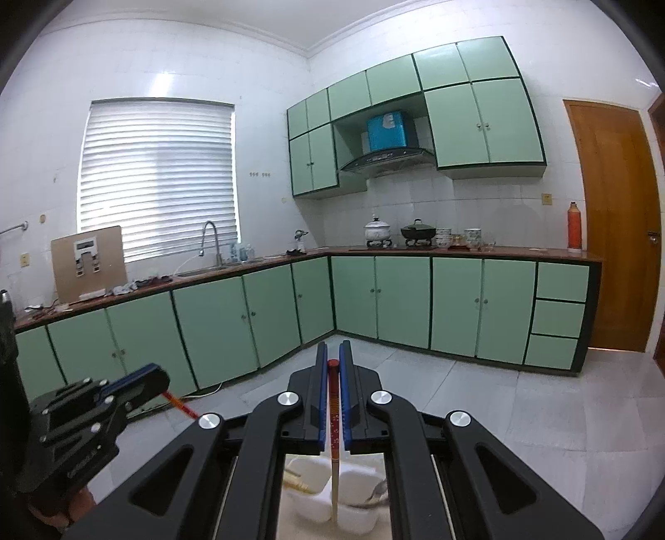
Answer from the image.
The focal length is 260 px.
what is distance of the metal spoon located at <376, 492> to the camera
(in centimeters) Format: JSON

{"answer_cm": 26.4}

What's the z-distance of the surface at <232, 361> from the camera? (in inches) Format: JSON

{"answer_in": 62.9}

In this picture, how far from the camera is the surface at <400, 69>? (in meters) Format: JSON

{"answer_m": 1.450}

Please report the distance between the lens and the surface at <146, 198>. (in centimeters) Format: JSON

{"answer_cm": 152.1}

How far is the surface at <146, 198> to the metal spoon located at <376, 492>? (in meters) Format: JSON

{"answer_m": 2.189}

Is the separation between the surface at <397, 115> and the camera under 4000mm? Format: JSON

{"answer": true}

